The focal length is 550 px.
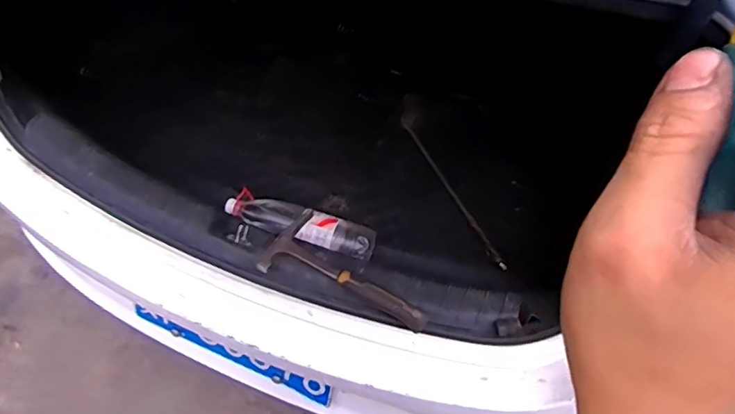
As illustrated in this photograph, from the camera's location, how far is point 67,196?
102.3 cm

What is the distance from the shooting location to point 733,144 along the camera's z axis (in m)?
0.16

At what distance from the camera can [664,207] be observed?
150 millimetres

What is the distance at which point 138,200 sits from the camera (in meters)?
0.99

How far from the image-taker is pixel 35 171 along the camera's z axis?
3.365 feet

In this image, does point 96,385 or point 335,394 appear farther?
point 96,385

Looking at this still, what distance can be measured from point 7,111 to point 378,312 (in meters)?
0.79

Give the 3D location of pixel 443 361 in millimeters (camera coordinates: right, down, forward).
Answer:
(120, 244, 860)

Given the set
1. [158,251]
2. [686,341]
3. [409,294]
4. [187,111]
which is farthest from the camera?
[187,111]

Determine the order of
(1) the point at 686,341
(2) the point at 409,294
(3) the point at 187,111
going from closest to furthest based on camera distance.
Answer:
(1) the point at 686,341 < (2) the point at 409,294 < (3) the point at 187,111

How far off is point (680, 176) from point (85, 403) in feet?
5.46

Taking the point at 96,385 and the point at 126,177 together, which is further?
the point at 96,385

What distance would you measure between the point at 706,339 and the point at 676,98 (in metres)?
0.07

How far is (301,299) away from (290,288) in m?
0.04

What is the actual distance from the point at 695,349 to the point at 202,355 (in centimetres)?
107.5

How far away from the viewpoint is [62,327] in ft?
5.34

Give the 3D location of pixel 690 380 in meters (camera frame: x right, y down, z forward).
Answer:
(0.086, 0.046, 0.145)

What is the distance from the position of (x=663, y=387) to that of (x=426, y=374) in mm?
740

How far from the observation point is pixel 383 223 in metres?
1.18

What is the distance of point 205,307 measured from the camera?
0.91m

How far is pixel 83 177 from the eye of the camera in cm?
100.0

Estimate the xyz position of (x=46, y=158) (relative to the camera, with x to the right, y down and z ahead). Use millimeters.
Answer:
(-597, -90, 1016)
